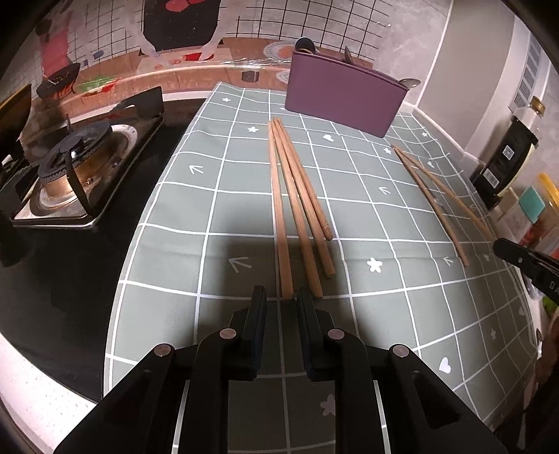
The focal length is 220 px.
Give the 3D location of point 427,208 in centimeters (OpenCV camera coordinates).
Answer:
(17.7, -3.3, 21.4)

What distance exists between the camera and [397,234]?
17.8 centimetres

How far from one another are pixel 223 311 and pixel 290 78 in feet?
1.067

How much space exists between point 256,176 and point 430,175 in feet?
0.889

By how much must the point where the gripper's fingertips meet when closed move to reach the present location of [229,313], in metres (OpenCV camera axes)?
(-0.030, 0.011, -0.012)

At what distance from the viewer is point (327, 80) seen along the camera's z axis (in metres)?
0.252

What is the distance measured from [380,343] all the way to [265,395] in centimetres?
8.0

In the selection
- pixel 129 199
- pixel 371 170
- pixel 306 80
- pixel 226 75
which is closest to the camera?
pixel 129 199

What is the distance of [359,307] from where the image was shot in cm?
13.3

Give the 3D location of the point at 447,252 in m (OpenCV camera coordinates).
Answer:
(0.175, 0.017, 0.176)

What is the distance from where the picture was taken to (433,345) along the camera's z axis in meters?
0.118

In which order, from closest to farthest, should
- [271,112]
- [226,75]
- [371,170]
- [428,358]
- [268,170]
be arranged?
[428,358] → [268,170] → [371,170] → [271,112] → [226,75]

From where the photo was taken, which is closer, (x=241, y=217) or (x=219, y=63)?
(x=241, y=217)

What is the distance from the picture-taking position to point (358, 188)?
209mm

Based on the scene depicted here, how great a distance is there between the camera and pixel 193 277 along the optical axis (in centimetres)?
12.6

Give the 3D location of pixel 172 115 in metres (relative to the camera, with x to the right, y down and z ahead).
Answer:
(-0.160, -0.179, 0.252)

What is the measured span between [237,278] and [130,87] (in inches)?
18.88

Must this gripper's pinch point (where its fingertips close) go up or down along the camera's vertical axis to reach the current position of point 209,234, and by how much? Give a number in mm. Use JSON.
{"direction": "up", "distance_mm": 36}

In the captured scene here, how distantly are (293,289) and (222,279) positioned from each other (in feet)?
0.149

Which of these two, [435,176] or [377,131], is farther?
[377,131]

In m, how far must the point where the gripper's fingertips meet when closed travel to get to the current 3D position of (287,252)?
0.030

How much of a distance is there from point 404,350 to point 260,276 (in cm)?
9.7

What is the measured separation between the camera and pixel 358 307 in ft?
0.435

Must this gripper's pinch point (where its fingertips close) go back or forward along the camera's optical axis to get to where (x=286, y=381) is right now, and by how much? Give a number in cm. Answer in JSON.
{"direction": "back", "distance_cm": 3.0}

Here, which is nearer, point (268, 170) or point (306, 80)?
point (268, 170)

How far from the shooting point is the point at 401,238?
176 mm

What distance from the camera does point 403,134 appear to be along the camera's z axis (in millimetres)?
341
